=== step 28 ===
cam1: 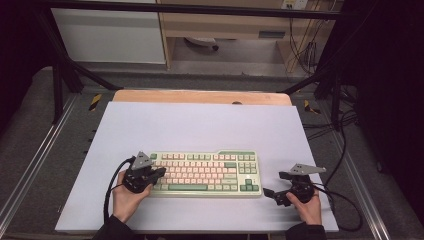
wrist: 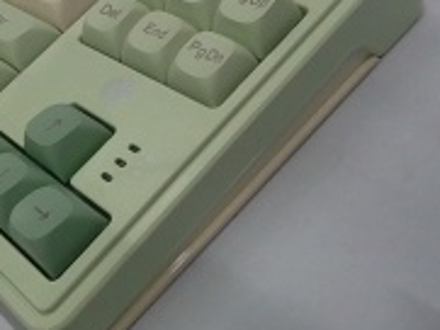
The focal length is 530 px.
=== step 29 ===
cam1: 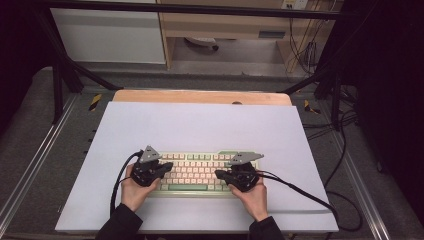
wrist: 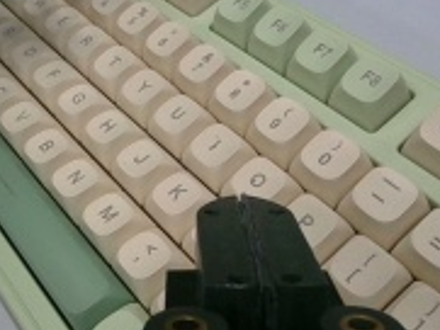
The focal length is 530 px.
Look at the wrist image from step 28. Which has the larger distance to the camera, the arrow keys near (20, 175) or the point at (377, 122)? the point at (377, 122)
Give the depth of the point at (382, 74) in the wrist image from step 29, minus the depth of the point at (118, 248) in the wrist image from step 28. 4 centimeters
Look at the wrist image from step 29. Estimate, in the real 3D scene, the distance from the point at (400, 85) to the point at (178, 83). 7 centimeters
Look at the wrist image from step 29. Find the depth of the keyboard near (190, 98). 18 centimeters
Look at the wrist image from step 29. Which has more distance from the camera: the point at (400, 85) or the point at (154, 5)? the point at (154, 5)
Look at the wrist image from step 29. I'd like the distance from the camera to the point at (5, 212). 16 centimeters
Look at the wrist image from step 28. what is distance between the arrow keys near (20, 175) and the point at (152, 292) 4 centimeters
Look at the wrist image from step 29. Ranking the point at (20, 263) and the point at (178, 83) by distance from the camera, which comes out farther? the point at (178, 83)
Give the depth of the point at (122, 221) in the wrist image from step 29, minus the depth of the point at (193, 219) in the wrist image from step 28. 2 centimeters
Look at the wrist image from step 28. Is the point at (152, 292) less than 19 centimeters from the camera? yes
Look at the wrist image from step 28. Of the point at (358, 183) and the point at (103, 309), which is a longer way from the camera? the point at (358, 183)
